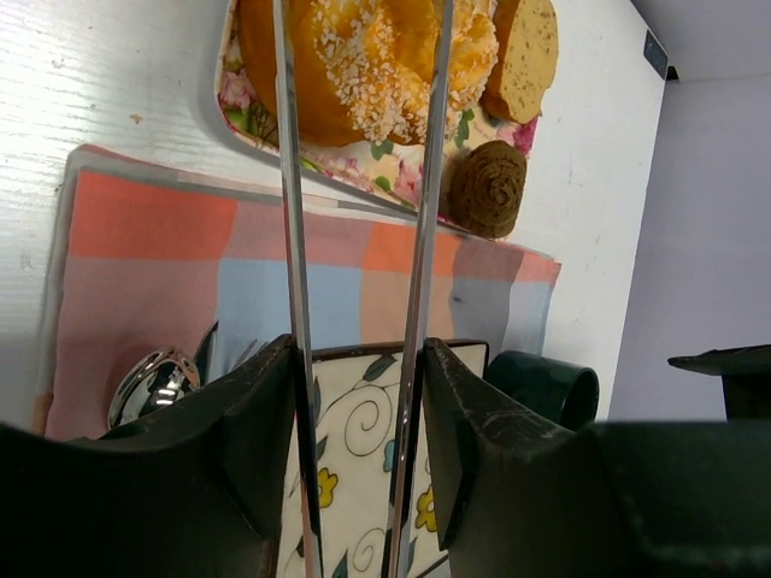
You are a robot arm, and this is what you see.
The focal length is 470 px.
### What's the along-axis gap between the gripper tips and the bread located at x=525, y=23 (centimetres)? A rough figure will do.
It's 32 centimetres.

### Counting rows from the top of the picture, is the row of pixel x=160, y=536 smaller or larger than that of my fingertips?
The row number is larger for pixel x=160, y=536.

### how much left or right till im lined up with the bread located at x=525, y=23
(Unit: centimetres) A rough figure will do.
Close to 12 centimetres right.

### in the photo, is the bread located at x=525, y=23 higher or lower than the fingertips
The bread located at x=525, y=23 is higher in the photo.

